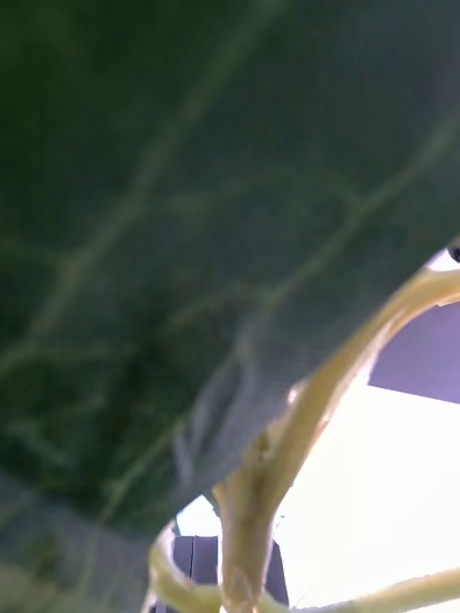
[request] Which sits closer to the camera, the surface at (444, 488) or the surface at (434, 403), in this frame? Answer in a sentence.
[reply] Looking at the surface at (444, 488) and the surface at (434, 403), the camera sits closer to the surface at (444, 488).
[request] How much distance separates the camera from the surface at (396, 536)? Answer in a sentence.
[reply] Relative to the camera, the surface at (396, 536) sits at a depth of 50.0 cm.
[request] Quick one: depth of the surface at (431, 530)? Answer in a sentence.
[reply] The distance from the camera to the surface at (431, 530) is 48.4 cm.
